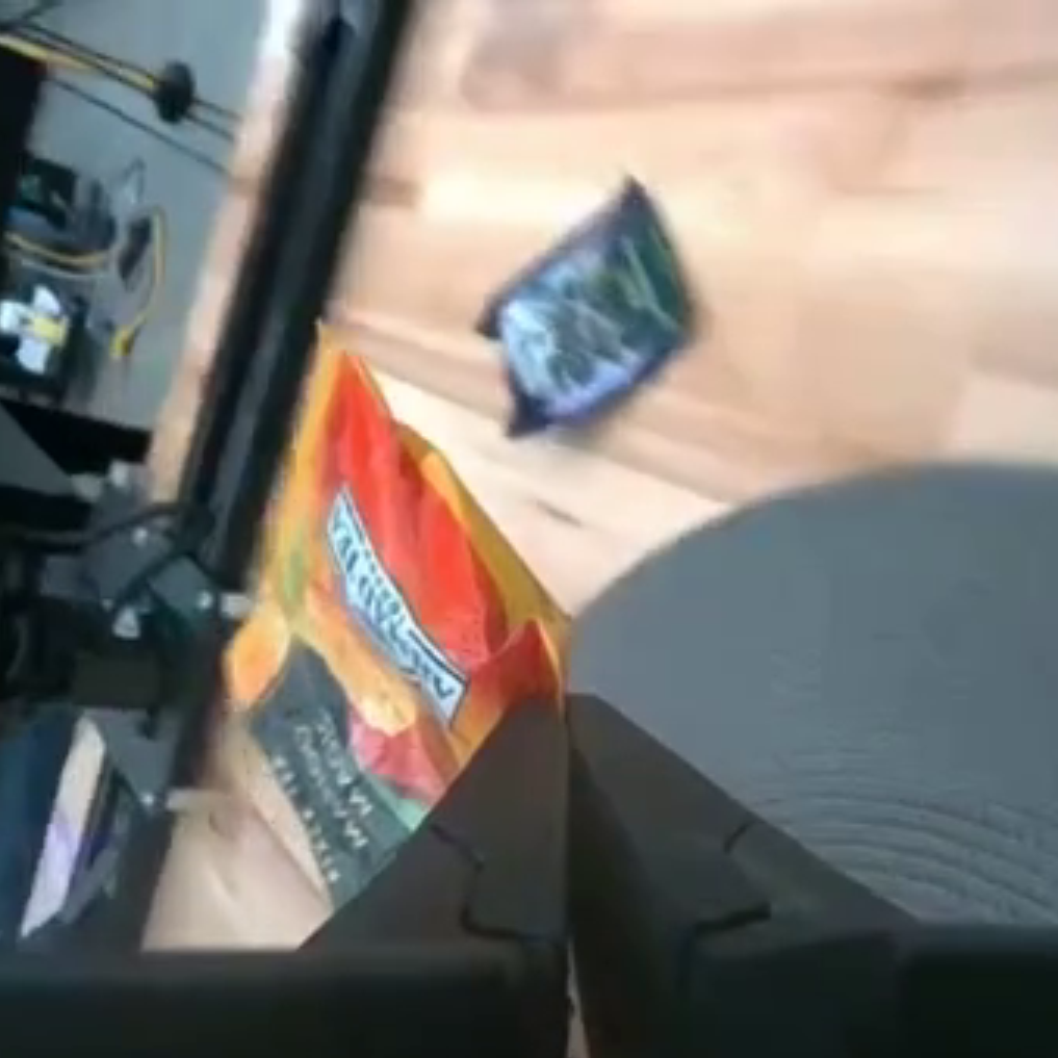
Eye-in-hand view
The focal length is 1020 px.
The camera's distance to the dark sachet comes out to 33.1 centimeters.
To fit around the dark sachet, the fingers should spread 6.9 centimeters.
